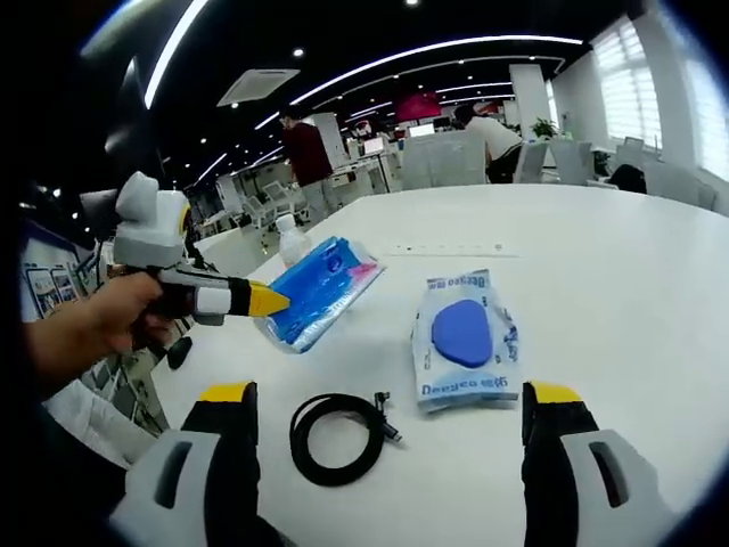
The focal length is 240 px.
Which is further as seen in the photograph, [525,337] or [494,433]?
[525,337]

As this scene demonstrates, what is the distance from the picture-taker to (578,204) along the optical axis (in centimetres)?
47.1

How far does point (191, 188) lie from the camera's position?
438.9 centimetres

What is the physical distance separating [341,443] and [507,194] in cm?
76.1

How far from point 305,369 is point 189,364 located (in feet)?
1.382

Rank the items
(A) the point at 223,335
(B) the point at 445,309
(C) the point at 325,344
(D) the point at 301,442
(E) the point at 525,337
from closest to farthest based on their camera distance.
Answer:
(D) the point at 301,442 → (E) the point at 525,337 → (B) the point at 445,309 → (C) the point at 325,344 → (A) the point at 223,335

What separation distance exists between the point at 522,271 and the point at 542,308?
9.3 cm

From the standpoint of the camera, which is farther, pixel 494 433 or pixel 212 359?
pixel 212 359

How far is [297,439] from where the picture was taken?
0.749 ft

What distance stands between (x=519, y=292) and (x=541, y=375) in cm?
14.9

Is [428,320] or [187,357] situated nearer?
[428,320]

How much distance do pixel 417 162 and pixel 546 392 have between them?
125.1 centimetres

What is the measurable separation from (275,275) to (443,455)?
69.2 cm

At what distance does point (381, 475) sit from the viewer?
0.609ft

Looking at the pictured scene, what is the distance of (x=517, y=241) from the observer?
43.7 cm

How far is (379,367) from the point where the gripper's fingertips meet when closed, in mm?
194

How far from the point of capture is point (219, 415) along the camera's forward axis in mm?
65

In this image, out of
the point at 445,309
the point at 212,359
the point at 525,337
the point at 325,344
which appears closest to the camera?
the point at 525,337

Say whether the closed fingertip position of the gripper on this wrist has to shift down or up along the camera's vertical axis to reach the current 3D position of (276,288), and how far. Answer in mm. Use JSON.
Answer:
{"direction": "up", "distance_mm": 44}

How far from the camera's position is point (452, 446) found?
0.192 meters

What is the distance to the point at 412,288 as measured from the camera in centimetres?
42.8

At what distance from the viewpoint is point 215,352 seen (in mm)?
465

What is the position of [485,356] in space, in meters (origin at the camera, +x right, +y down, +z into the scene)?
(0.114, 0.087, 0.241)

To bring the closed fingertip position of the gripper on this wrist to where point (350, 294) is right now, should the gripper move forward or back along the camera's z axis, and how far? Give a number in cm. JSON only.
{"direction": "forward", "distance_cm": 10.4}

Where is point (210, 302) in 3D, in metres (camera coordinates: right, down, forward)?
(-0.147, 0.021, 0.166)

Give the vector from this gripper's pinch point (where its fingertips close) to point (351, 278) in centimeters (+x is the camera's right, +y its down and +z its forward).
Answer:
(-4.4, -5.5, 11.9)

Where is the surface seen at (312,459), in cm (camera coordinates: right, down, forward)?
(-8.1, 20.9, 21.0)
